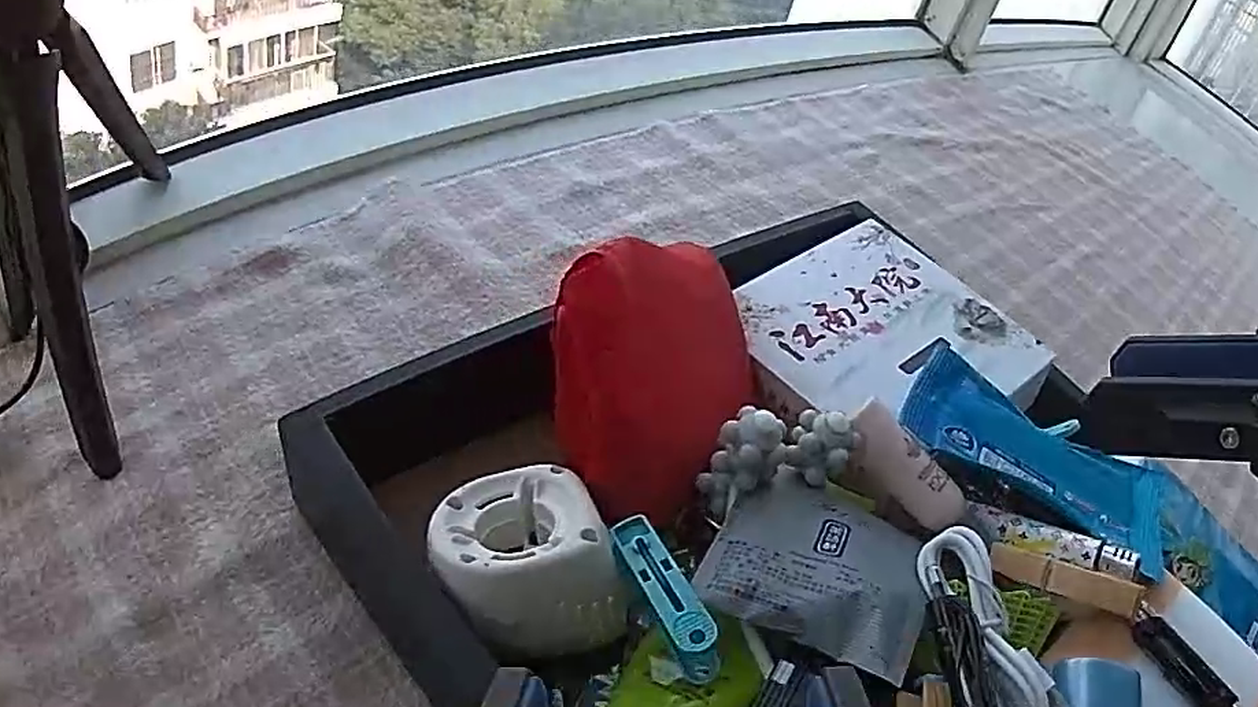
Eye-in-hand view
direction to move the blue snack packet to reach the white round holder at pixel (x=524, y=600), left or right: left
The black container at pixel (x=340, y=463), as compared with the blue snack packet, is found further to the left in the image.
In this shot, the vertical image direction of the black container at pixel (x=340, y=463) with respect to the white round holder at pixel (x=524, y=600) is up.
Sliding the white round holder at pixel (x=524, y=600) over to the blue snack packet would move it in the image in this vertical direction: up.
